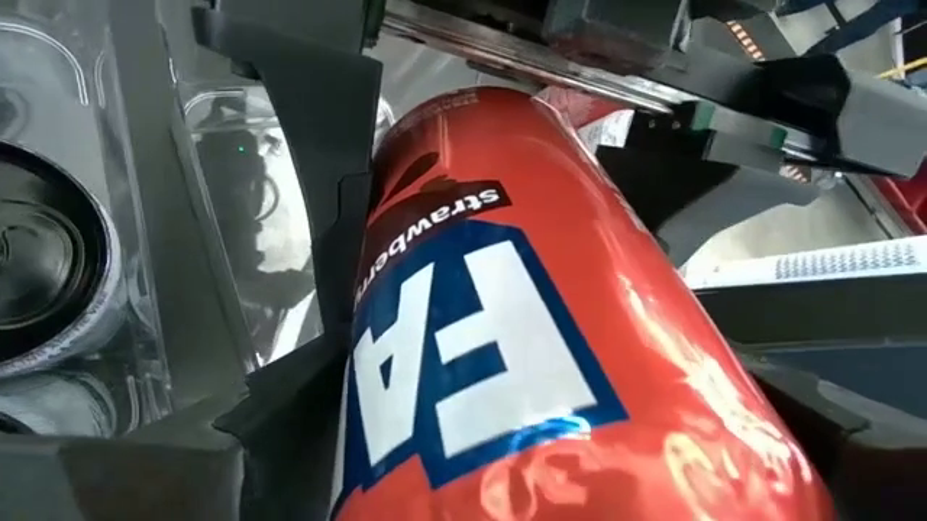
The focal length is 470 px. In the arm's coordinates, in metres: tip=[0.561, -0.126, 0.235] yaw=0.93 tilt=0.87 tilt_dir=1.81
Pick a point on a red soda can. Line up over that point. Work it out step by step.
Red soda can: pixel (549, 333)
Going straight down, the gripper lands at: (265, 372)
Error right in the picture ~ -0.028 m (as if seen from straight overhead; perspective puts the point's pixel right of the landing spot)
Error up in the picture ~ -0.004 m
Picture right, in the arm's axes = (cos(yaw), sin(yaw)) = (cos(0.93), sin(0.93)) = (0.598, 0.802)
Picture up, in the arm's axes = (-sin(yaw), cos(yaw)) = (-0.802, 0.598)
Move = error right * picture right + error up * picture up = -0.028 * (0.598, 0.802) + (-0.004) * (-0.802, 0.598) = (-0.014, -0.025) m
Target = tip + move = (0.561, -0.126) + (-0.014, -0.025) = (0.547, -0.151) m
Length of the move = sqrt((-0.014)**2 + (-0.025)**2) = 0.029 m
Already lined up (within 0.02 m)? 0.029 >= 0.02, so no
